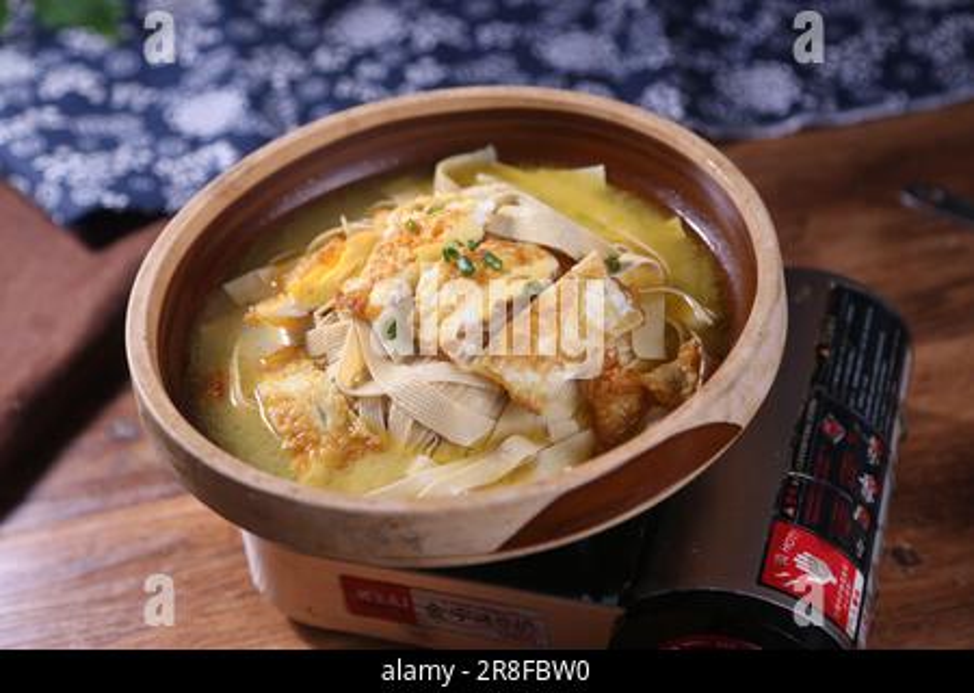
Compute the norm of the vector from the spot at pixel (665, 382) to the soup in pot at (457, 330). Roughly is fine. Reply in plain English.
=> In the real scene, the spot at pixel (665, 382) and the soup in pot at (457, 330) are separated by 88mm, point to point.
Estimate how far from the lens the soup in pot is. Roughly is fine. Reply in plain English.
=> The camera's distance to the soup in pot comes out to 737mm.
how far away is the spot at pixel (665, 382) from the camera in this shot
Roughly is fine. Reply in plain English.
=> From where the picture was taken, the spot at pixel (665, 382) is about 750mm away.
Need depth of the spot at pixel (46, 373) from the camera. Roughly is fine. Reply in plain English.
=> The spot at pixel (46, 373) lies at roughly 975mm from the camera.
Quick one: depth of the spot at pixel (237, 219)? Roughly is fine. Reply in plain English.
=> The camera's distance to the spot at pixel (237, 219) comes out to 827mm.
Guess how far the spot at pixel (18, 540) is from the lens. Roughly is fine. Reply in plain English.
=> The distance between the lens and the spot at pixel (18, 540) is 908mm.
